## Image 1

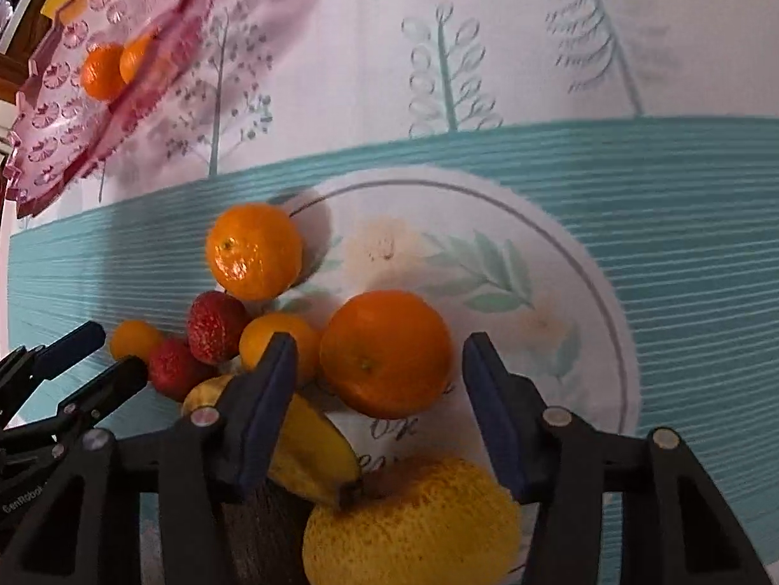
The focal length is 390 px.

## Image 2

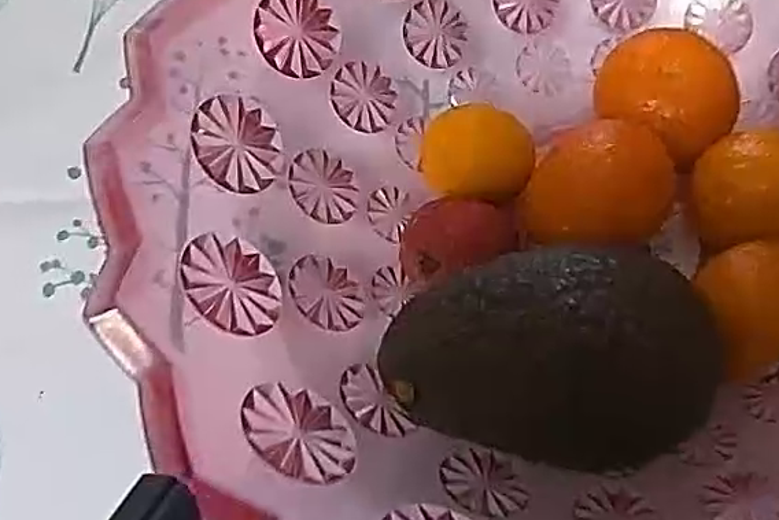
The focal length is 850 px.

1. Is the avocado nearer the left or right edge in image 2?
right
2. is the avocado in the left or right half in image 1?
left
